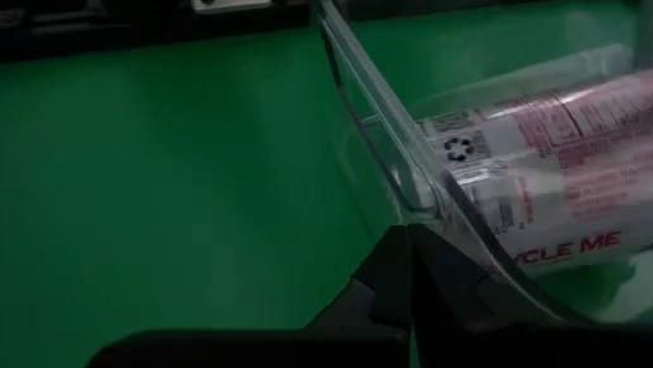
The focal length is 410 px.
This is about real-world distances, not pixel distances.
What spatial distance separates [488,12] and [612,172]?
23.4cm

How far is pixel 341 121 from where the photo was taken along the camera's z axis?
24.8 cm

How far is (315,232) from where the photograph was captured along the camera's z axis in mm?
204

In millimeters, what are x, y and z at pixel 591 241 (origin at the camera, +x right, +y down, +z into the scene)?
(87, 19, 129)

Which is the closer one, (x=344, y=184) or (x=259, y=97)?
(x=344, y=184)

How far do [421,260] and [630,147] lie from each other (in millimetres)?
92

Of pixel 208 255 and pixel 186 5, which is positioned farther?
pixel 186 5

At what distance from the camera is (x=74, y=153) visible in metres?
0.238

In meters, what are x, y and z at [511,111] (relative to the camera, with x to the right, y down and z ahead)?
(0.064, -0.025, 0.138)

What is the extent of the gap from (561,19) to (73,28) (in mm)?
356

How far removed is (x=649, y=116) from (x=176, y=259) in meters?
0.197

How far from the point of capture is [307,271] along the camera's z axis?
192mm

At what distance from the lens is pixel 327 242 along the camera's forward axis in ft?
0.660

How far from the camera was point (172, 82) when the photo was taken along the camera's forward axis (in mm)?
273

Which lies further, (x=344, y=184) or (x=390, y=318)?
(x=344, y=184)

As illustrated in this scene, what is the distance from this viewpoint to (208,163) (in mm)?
231

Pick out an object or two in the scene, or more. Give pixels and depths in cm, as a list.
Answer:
- cans (584,157): 12.5 cm

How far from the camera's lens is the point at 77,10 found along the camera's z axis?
11.74 inches
